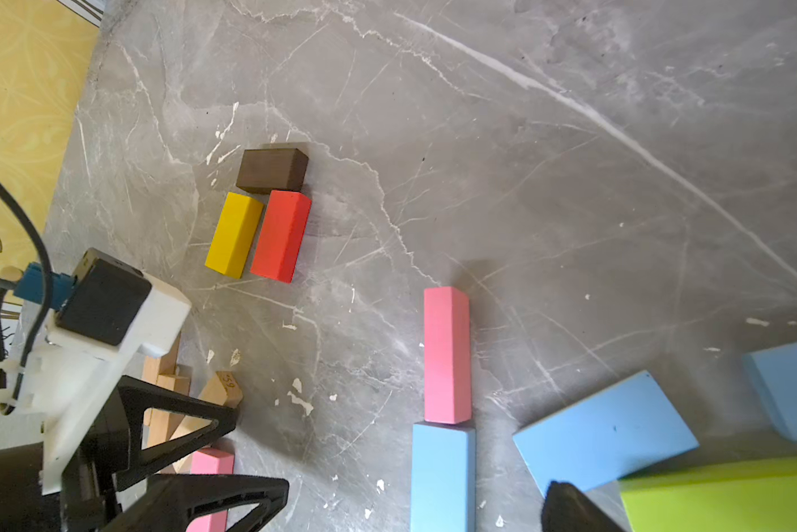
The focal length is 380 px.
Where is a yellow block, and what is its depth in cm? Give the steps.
Pixel: (239, 218)
Edge pixels: (221, 272), (246, 195)
Apparent span = sqrt((246 - 221)**2 + (272 - 195)**2) = 81 px
Actual span ~ 5.9 cm
Distance from the camera = focal length * actual span / apparent span = 380 * 5.9 / 81 = 27.7 cm
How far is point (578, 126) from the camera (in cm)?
19.7
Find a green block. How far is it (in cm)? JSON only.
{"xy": [775, 497], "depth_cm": 12.0}
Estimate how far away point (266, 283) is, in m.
0.293
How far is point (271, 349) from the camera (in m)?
0.278
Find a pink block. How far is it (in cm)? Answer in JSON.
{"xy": [447, 341], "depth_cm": 18.3}
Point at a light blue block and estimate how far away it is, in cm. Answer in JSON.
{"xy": [621, 430], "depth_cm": 15.3}
